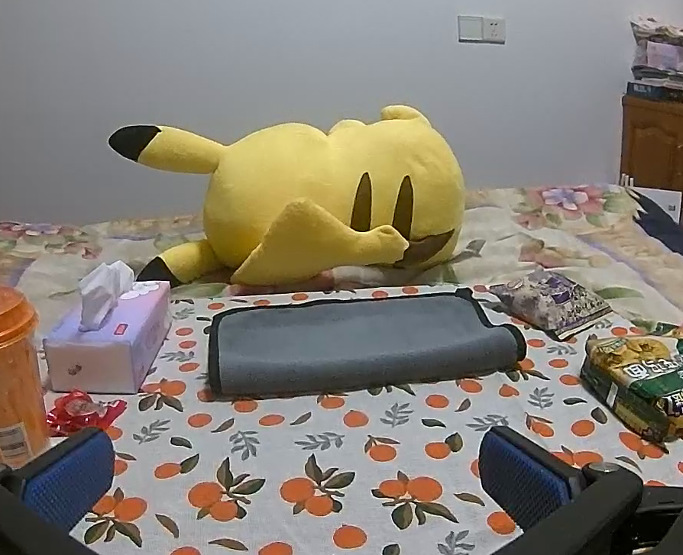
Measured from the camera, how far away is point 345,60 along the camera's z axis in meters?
1.788

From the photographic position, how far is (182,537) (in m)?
0.335

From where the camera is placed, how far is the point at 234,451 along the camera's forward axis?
425 mm

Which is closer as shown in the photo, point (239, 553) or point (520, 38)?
point (239, 553)

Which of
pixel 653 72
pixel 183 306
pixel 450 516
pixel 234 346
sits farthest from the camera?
pixel 653 72

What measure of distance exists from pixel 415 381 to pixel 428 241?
1.110 ft

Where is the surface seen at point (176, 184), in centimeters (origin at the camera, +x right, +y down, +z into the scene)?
(-55.3, -31.7, 184.4)

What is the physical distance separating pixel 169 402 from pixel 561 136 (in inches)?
74.23

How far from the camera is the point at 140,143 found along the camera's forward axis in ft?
2.517

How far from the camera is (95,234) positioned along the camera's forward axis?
1042mm

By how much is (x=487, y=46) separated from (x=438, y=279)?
1.311 meters

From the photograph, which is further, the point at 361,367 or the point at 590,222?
the point at 590,222

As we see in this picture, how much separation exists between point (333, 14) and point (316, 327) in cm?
144.3

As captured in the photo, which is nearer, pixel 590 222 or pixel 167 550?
pixel 167 550

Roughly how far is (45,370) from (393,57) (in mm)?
1598

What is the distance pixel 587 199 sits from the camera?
1.177 m

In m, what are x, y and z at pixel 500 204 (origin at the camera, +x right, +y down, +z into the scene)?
(0.340, -0.155, 1.176)

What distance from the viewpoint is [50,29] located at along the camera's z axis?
159.0 cm

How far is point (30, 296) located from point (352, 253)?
47.9 cm

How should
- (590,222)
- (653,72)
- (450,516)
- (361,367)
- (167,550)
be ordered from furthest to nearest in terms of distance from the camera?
(653,72)
(590,222)
(361,367)
(450,516)
(167,550)

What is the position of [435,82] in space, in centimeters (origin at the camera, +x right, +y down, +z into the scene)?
(32.8, -66.4, 185.1)

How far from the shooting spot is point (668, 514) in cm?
8.4

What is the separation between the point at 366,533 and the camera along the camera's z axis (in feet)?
1.129
